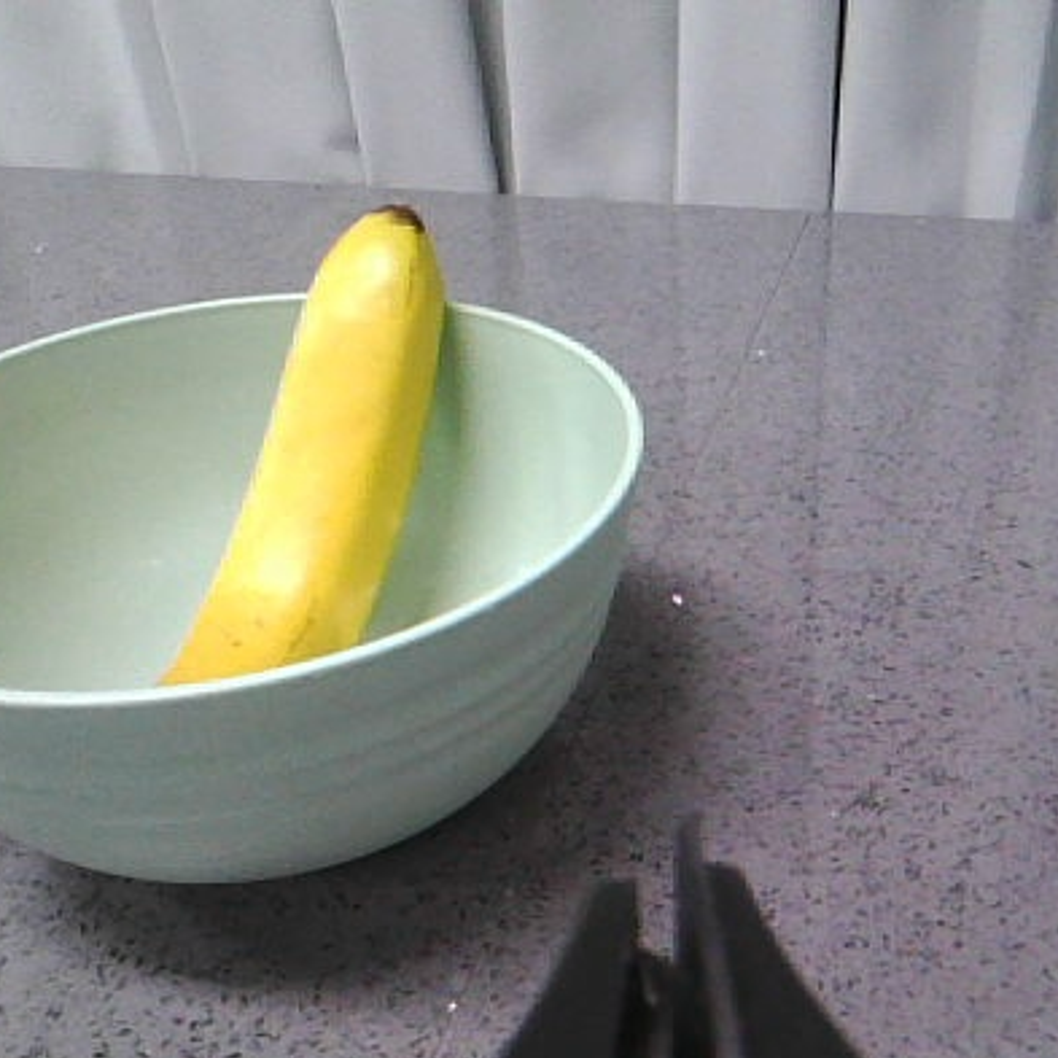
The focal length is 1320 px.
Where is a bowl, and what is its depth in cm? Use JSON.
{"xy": [9, 539], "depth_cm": 36.7}
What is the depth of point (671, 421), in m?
0.543
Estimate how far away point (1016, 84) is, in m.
0.692
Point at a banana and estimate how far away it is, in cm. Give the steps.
Location: (308, 553)
Edge pixels: (265, 437), (408, 491)
Apparent size = √((408 − 265)² + (491 − 437)²) = 153 px
True size ≈ 4.1 cm
Distance = focal length × true size ÷ apparent size = 1320 × 4.1 ÷ 153 = 35.4 cm
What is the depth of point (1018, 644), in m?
0.407
